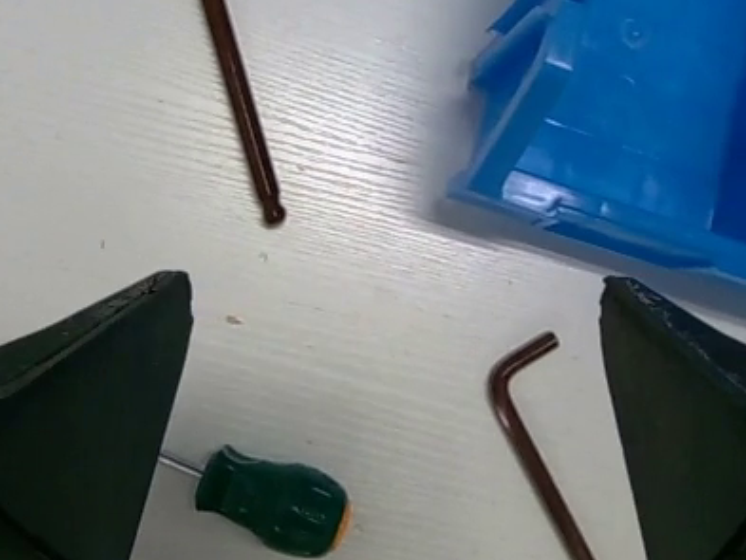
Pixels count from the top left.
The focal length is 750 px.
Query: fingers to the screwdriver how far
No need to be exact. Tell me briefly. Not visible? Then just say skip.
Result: The screwdriver is located 18 centimeters from the end effector's fingertips.
